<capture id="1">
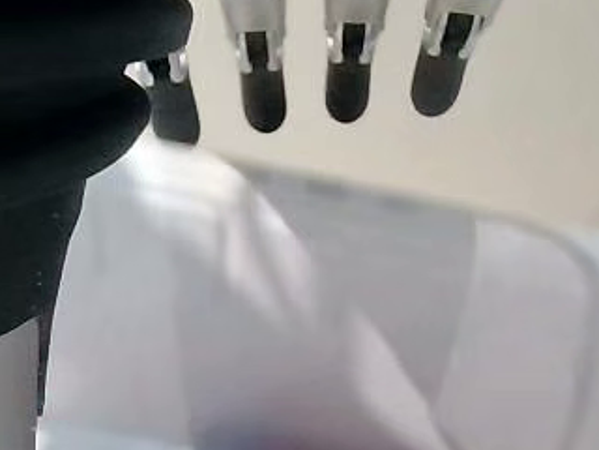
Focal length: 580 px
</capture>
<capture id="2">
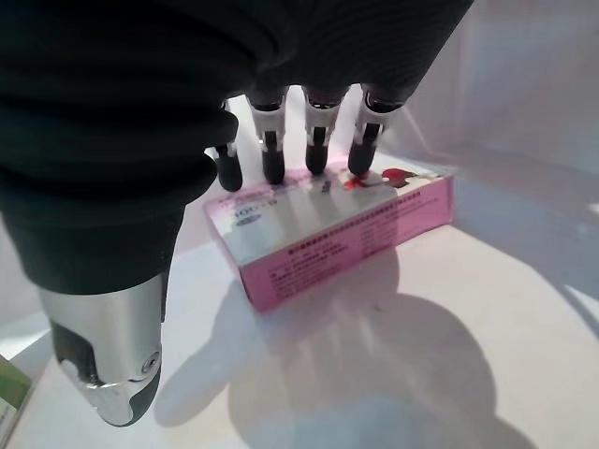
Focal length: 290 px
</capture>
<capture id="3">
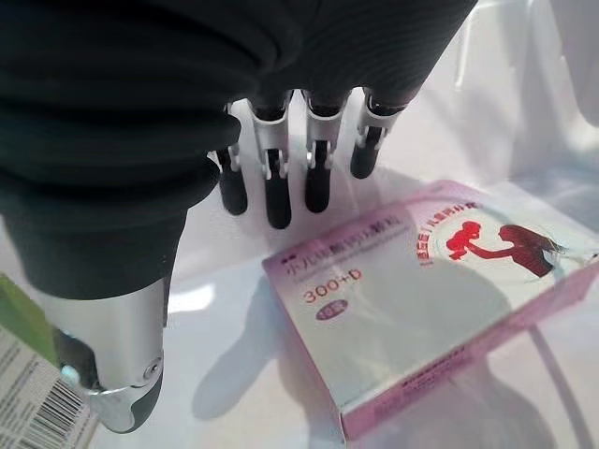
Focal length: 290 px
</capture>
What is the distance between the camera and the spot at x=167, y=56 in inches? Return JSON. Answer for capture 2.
{"answer_in": 1.8}
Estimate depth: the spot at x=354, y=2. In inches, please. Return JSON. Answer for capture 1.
{"answer_in": 4.4}
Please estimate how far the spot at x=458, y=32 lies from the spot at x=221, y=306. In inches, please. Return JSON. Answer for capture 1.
{"answer_in": 4.3}
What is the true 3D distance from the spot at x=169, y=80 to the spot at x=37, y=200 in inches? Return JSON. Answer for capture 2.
{"answer_in": 1.1}
